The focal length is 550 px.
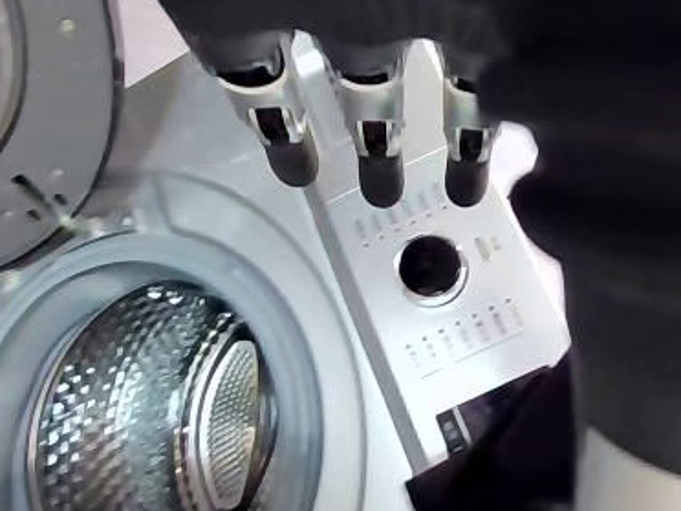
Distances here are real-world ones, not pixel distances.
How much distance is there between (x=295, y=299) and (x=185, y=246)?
11.4 centimetres

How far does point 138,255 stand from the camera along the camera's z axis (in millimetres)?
493

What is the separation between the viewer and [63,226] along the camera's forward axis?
1.641 feet

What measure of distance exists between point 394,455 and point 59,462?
0.331 metres

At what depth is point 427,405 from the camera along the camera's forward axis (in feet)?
1.149

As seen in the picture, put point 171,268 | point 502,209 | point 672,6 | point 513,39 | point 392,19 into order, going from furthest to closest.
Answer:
point 171,268
point 502,209
point 392,19
point 513,39
point 672,6

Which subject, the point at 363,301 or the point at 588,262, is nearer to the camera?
the point at 588,262

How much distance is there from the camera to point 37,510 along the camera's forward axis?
0.518 meters

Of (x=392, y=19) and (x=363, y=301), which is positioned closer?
(x=392, y=19)

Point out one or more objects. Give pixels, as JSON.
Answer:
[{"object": "steel drum", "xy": [149, 434]}]

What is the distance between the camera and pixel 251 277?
44.0 centimetres

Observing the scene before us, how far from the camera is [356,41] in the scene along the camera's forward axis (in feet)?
0.307

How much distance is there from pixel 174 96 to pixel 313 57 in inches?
5.07

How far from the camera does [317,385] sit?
0.393m

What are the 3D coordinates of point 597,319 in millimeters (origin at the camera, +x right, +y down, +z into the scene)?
(28, 7, 56)

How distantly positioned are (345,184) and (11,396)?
0.373 m

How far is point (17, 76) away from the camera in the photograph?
16.59 inches

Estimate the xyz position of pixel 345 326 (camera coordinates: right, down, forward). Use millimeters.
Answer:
(4, 51, 391)
